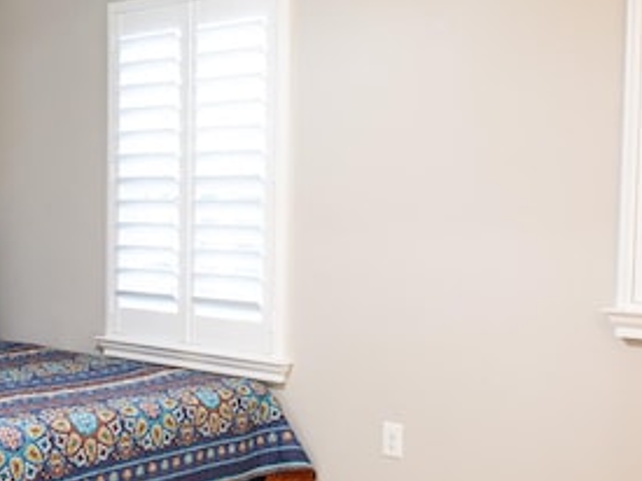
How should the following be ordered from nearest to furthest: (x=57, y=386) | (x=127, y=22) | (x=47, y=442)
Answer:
(x=47, y=442) < (x=57, y=386) < (x=127, y=22)

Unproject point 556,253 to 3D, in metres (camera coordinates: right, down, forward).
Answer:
(0.73, 0.04, 3.34)

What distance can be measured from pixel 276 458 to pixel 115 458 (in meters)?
0.76

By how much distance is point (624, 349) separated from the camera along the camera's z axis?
127 inches

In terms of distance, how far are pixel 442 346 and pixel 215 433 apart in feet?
2.74

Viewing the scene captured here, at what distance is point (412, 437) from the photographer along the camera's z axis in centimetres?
366

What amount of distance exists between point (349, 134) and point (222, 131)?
560 millimetres

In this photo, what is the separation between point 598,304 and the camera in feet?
10.7

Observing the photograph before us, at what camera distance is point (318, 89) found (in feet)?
12.7

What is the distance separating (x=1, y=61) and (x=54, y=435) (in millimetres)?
2561

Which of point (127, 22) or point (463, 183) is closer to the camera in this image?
point (463, 183)

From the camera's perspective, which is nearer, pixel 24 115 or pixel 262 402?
pixel 262 402

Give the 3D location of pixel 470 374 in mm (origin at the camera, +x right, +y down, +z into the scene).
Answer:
(491, 448, 3519)

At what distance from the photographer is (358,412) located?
3784 millimetres

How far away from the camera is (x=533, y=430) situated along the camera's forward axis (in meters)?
3.39

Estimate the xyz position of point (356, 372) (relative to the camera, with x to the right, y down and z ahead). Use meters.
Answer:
(0.12, 0.48, 3.79)

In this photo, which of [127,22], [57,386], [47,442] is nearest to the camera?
[47,442]

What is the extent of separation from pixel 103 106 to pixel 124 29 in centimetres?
36

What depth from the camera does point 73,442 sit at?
310cm

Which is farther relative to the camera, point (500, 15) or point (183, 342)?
point (183, 342)

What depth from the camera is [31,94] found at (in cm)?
486

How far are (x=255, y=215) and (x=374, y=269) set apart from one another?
1.79 feet

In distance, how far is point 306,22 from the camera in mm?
3891
